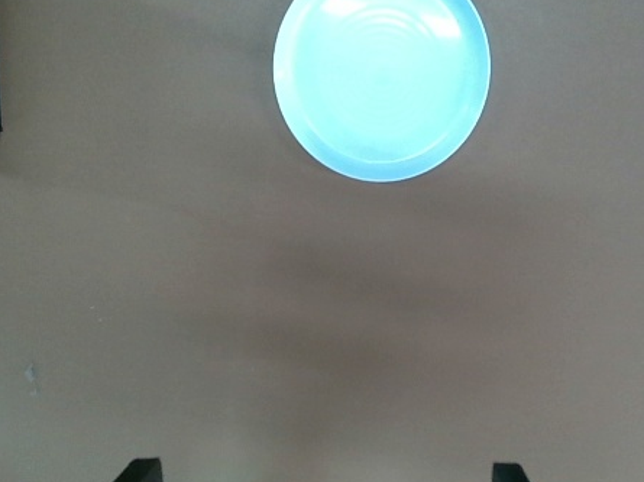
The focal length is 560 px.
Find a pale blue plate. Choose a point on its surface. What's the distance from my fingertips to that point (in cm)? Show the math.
Where the fingertips would meet: pixel (332, 476), depth ≈ 16.4 cm
Pale blue plate: pixel (381, 68), depth ≈ 49.0 cm
Ahead = object depth − fingertip depth = 49.0 − 16.4 = 32.6 cm
Right of the fingertips ≈ 2.1 cm
Down from the fingertips ≈ -23.9 cm
Total distance = √(ahead² + right² + down²) = √(32.6² + 2.1² + (-23.9)²) = 40.5 cm
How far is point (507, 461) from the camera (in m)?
0.640
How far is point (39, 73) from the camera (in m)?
0.497
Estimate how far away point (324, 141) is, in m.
0.510
